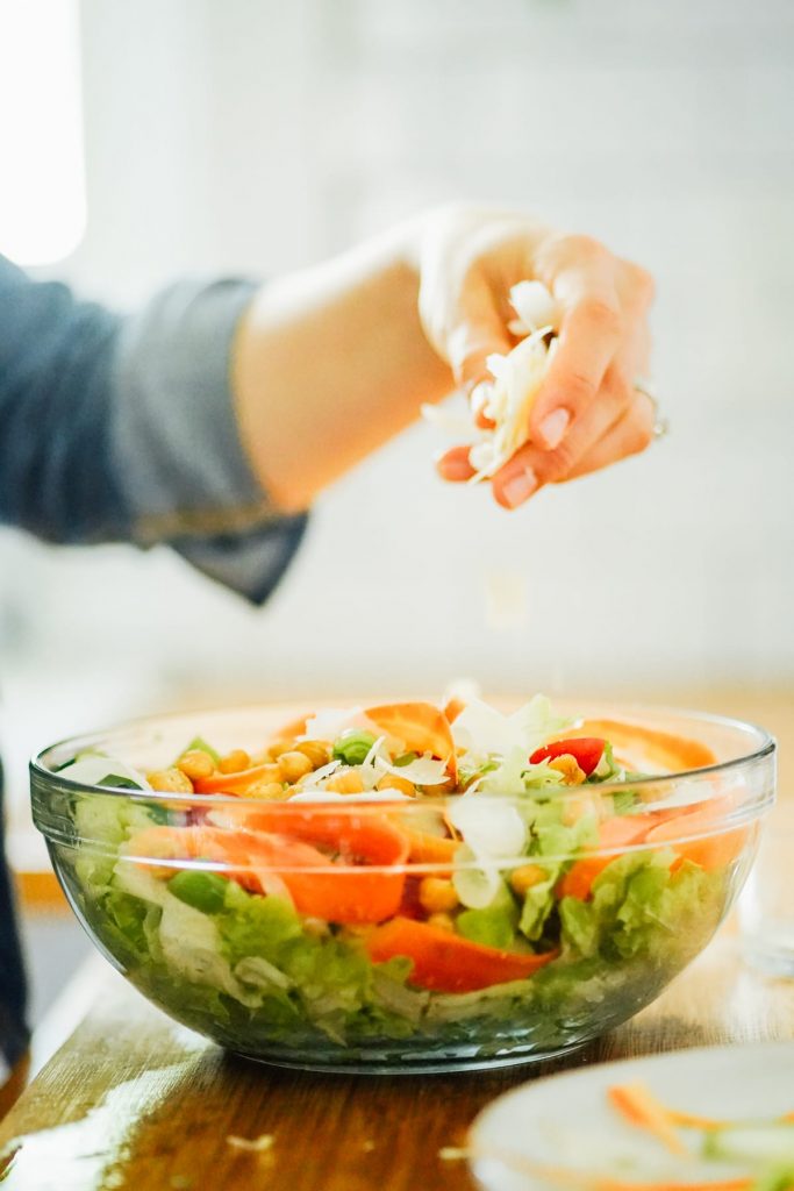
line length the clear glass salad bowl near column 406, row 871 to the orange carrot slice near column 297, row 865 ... 35 millimetres.
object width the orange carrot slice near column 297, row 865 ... 26 millimetres.
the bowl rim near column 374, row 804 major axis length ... 253 millimetres.
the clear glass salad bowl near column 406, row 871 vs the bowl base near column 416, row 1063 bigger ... The clear glass salad bowl.
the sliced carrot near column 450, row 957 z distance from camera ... 721 millimetres.
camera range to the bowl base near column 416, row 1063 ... 756 millimetres.
